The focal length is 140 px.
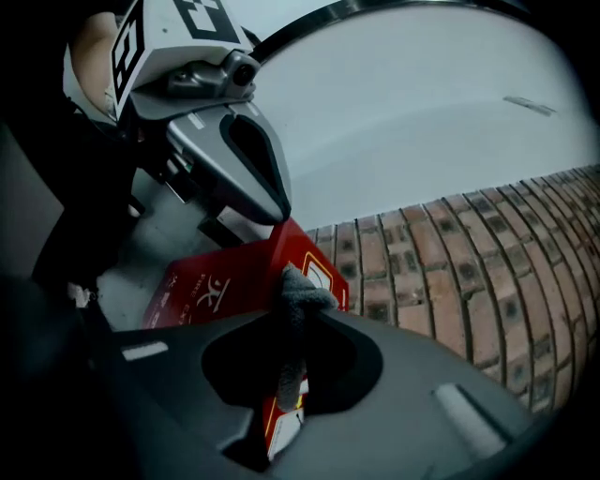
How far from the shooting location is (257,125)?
9.8 centimetres

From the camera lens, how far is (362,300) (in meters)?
0.246

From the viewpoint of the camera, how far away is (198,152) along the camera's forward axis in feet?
0.205

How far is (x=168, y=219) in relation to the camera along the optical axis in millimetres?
467

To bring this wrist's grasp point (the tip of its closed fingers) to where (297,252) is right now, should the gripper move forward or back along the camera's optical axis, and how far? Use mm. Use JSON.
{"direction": "forward", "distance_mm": 41}

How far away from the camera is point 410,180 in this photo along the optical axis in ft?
0.878

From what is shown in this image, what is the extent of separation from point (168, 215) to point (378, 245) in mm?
759

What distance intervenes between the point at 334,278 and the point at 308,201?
0.234 metres

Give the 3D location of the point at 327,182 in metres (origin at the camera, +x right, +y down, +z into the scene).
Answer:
(0.069, -0.134, 0.327)

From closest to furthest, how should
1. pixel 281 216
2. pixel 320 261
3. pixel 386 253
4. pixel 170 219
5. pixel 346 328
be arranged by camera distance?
pixel 346 328, pixel 281 216, pixel 320 261, pixel 386 253, pixel 170 219

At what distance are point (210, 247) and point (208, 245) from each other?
1.3 centimetres

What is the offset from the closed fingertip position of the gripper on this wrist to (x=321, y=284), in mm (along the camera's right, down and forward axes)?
(35, 7, 70)

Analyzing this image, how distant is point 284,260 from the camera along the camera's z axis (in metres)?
0.128

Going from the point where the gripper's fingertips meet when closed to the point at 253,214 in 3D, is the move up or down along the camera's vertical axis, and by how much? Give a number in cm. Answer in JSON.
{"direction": "up", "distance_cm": 7.1}

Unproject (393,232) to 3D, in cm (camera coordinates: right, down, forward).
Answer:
(21.9, -1.4, 29.5)

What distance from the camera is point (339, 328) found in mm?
67

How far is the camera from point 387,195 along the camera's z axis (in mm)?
310

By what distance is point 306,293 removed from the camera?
0.102m

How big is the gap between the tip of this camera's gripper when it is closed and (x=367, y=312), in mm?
197

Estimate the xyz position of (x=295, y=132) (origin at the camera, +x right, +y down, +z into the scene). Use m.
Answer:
(-0.011, -0.326, 0.381)

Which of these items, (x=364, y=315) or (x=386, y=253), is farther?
(x=386, y=253)

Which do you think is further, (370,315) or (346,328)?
(370,315)

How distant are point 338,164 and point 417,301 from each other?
31.1cm

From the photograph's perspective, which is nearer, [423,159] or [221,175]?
[221,175]

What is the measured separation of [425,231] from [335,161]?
0.822 ft

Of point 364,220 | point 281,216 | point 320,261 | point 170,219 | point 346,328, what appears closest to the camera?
point 346,328

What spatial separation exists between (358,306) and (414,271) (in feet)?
0.414
